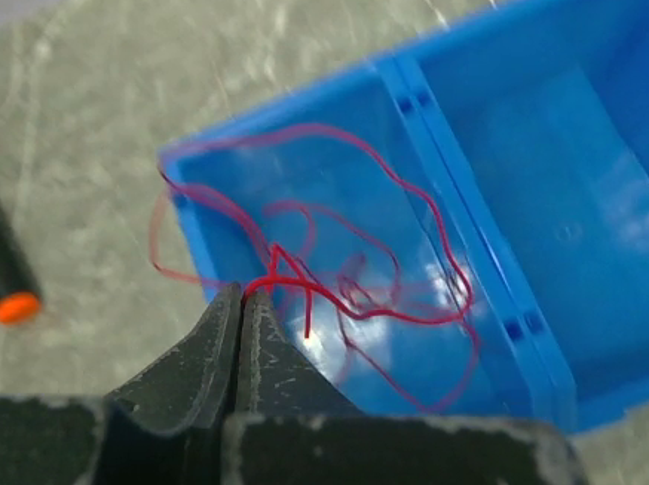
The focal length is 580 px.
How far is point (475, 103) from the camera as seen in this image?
0.424 m

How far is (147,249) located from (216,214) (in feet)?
0.351

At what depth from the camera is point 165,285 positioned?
0.447 metres

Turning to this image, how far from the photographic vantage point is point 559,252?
414mm

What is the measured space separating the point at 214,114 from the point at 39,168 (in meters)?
0.162

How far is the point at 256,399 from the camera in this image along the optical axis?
0.079 m

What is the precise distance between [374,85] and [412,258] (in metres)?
0.134

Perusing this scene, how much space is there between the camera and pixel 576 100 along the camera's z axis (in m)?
0.432

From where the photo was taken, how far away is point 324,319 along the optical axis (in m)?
0.422

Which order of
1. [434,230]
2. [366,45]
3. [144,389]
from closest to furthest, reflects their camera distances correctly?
[144,389] → [434,230] → [366,45]

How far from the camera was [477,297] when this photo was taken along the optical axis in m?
0.331

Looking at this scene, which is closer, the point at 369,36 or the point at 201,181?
the point at 201,181

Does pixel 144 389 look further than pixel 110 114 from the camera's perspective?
No

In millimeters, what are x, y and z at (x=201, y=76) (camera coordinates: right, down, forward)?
(-104, -140, 480)

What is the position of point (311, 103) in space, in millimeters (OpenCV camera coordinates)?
(-8, -82, 340)

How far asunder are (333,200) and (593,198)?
0.180 meters

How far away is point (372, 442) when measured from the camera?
0.034m

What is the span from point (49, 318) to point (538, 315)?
1.191 ft

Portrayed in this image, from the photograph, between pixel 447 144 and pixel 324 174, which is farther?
pixel 324 174

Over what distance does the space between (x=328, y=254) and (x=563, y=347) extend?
0.555ft

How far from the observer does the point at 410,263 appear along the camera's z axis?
0.421 metres

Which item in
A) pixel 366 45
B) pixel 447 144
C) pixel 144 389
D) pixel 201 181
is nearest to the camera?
pixel 144 389

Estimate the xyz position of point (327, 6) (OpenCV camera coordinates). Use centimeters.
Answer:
(0.2, -19.5, 47.7)
